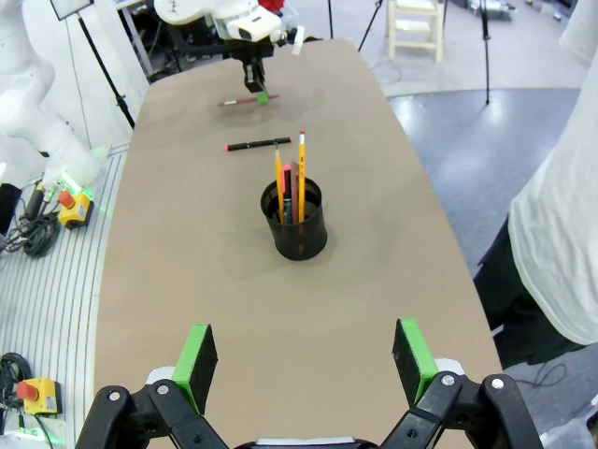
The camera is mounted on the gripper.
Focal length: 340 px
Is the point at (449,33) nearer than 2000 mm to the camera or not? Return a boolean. false
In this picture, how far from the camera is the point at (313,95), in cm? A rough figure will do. 72 cm
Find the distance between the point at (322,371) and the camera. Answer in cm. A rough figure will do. 41 cm
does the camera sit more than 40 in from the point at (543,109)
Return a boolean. true
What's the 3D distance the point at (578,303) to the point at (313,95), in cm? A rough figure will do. 67 cm
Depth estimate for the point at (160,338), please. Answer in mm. 466 mm
